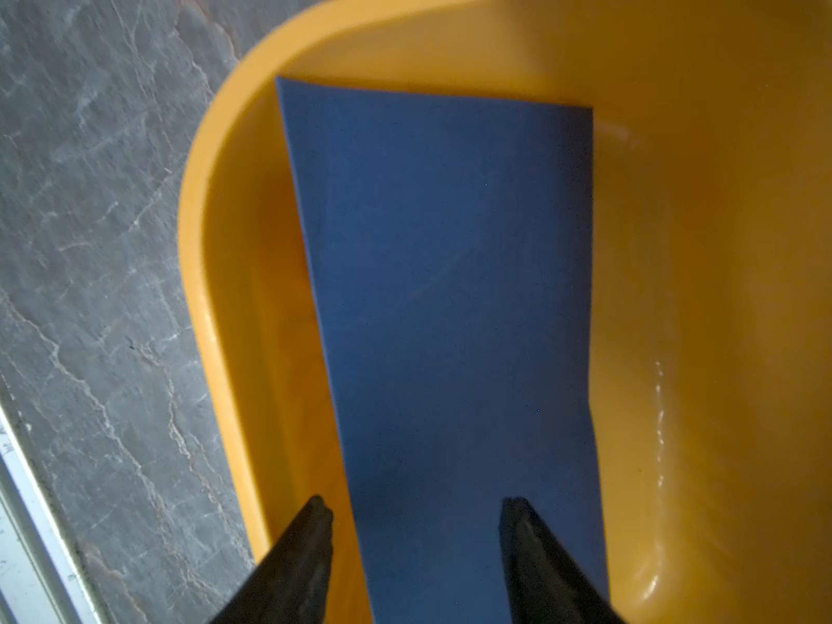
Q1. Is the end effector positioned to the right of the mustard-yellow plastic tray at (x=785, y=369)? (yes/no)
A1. no

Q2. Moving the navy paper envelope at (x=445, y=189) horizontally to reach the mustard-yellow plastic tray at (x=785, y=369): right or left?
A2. right

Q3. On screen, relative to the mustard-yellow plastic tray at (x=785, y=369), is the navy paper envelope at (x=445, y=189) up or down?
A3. up

